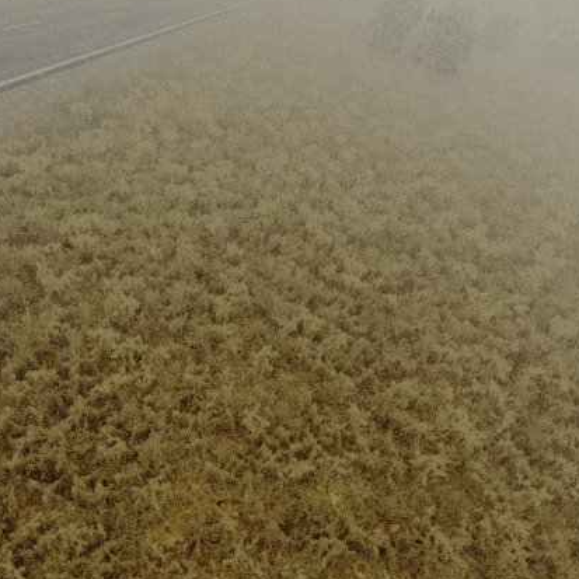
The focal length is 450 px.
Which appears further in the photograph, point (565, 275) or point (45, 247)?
point (565, 275)

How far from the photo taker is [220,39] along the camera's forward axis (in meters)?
23.2

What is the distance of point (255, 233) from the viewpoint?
11.1m

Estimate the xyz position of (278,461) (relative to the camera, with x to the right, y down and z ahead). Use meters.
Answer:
(-0.18, 2.60, 6.74)

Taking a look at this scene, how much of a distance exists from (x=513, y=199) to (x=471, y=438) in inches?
428

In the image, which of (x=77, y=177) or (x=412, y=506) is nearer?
(x=412, y=506)

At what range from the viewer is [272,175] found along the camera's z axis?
42.9 ft

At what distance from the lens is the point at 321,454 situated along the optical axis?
7152 mm

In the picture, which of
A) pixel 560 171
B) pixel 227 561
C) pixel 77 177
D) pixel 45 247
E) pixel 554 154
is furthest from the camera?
pixel 554 154

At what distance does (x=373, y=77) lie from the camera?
73.7 ft

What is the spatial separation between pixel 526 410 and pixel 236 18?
93.9 ft

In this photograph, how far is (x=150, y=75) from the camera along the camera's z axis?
712 inches

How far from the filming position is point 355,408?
7471 millimetres

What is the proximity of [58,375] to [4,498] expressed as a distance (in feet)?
7.36

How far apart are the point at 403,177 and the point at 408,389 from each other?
9.25m

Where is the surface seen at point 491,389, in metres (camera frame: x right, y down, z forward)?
(3.83, 1.89, 8.58)

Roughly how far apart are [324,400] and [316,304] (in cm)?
248

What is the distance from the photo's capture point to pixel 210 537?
6.06m

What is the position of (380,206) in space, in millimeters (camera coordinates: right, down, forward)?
(2642, -2413, 13139)

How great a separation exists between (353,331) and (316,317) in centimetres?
96

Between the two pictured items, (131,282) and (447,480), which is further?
(131,282)

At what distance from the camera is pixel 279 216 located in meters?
11.4

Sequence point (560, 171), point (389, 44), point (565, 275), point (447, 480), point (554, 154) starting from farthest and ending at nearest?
1. point (389, 44)
2. point (554, 154)
3. point (560, 171)
4. point (565, 275)
5. point (447, 480)
